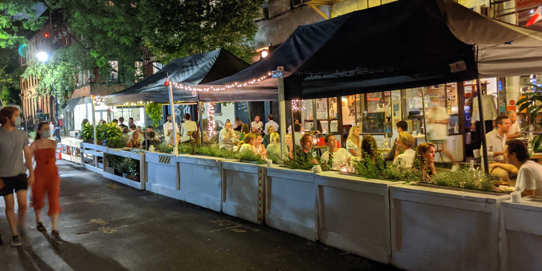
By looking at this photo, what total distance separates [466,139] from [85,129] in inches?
534

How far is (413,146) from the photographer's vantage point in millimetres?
9481

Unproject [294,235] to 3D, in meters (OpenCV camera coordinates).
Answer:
(0.36, 1.53, 7.09)

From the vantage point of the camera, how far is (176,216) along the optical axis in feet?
28.6

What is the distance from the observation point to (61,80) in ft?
102

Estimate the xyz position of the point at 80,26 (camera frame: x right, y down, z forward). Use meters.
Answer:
(-9.47, -5.39, 22.92)

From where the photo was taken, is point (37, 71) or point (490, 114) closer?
point (490, 114)

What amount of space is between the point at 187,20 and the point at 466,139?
9.29 m

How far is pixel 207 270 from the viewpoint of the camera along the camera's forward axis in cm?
558

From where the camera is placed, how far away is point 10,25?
24.1 meters

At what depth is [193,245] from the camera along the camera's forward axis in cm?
669

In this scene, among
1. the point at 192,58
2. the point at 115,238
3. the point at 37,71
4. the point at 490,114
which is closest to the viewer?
the point at 115,238

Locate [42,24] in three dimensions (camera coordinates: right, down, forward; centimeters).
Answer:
(-1283, -625, 2583)

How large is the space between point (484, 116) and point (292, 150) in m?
4.87

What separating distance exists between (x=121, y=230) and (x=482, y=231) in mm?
5553

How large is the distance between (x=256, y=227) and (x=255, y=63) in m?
3.11

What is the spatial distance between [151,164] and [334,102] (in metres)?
7.42

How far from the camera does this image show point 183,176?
33.9 feet

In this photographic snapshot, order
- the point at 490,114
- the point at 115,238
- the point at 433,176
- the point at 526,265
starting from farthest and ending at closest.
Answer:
the point at 490,114 → the point at 115,238 → the point at 433,176 → the point at 526,265

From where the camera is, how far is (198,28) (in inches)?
604

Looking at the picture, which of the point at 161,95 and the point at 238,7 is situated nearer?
the point at 161,95

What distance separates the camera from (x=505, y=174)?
6359 millimetres
